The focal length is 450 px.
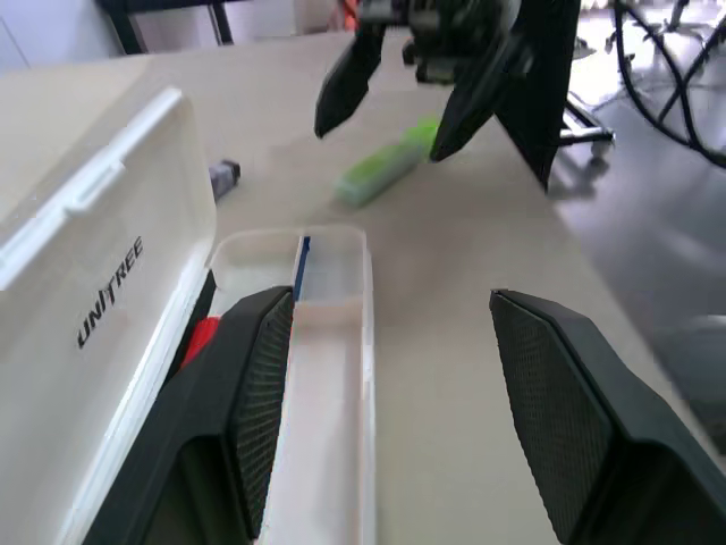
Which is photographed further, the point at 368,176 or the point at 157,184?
the point at 368,176

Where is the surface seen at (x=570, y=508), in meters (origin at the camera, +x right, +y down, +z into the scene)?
(0.032, 0.036, 0.068)

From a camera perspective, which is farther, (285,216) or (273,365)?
(285,216)

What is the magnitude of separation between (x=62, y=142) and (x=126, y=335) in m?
0.34

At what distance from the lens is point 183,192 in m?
0.20

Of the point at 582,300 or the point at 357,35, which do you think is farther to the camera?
the point at 357,35

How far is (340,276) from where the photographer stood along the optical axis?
0.23 m

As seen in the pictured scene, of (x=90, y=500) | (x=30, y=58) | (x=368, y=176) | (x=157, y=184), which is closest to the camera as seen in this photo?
(x=90, y=500)

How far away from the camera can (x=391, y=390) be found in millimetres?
181

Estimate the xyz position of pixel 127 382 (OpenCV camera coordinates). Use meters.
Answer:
(-0.084, 0.038, 0.158)

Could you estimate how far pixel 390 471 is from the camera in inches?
6.18

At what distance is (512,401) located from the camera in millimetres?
93

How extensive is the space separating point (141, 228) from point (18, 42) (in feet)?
2.92

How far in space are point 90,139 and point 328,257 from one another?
1.001ft

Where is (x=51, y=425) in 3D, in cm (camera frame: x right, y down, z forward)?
(-8.2, 4.0, 11.7)

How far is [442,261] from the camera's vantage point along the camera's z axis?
237 millimetres

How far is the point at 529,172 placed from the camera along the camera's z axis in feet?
0.97

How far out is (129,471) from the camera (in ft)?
0.19

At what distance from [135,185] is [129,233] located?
0.02 m

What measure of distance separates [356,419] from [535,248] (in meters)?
0.14

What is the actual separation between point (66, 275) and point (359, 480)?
111 mm

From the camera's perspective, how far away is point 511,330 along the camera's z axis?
93 mm

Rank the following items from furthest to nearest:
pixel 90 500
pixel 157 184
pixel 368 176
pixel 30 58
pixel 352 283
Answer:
1. pixel 30 58
2. pixel 368 176
3. pixel 352 283
4. pixel 157 184
5. pixel 90 500
